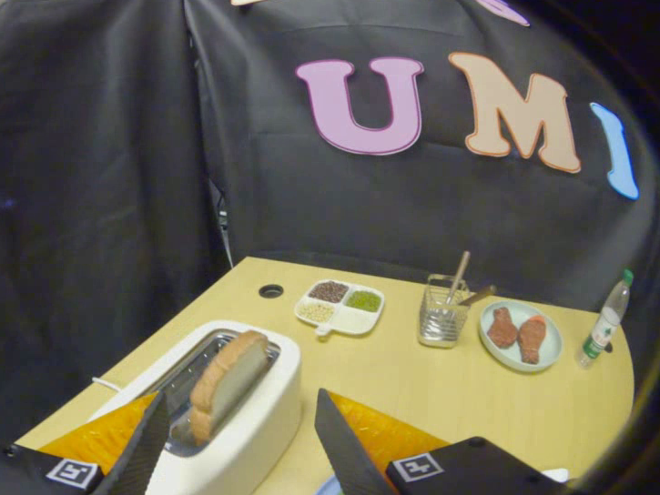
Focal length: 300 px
Input: Taking 15 inches as the threshold, is point (241, 491) beyond it from the camera? Write 1 for yes and 0 for no.
Output: 0
Input: Work out how far the orange mat at (385, 430) is from the camera's viewpoint. (Unit: inches) Leave out the unit.
Output: 3.8
Input: When you look at this photo, can you tell me which of the two, the white toaster at (238, 439) or point (49, 198), is positioned farther away from the camera that took it?
Output: point (49, 198)
Input: Is point (412, 213) more remote from the camera than point (290, 248)? Write 1 for yes and 0 for no.
Output: 0
